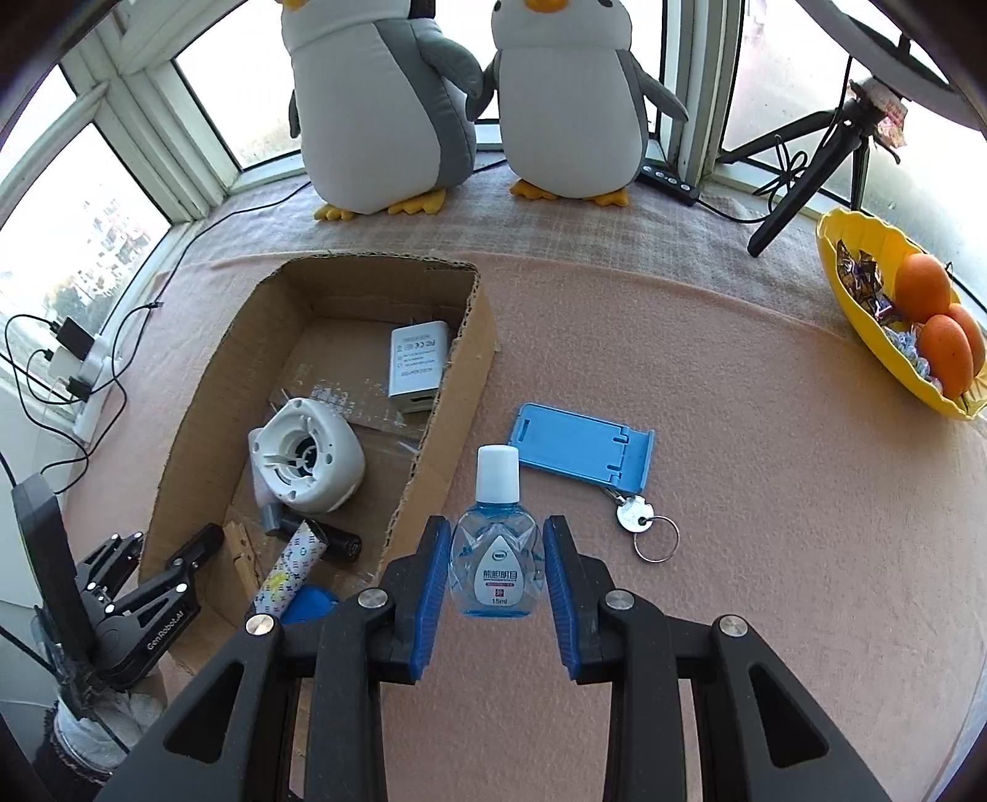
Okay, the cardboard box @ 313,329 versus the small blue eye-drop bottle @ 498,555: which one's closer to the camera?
the small blue eye-drop bottle
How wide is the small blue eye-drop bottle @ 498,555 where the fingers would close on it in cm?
2.6 cm
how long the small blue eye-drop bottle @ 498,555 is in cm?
5.3 cm
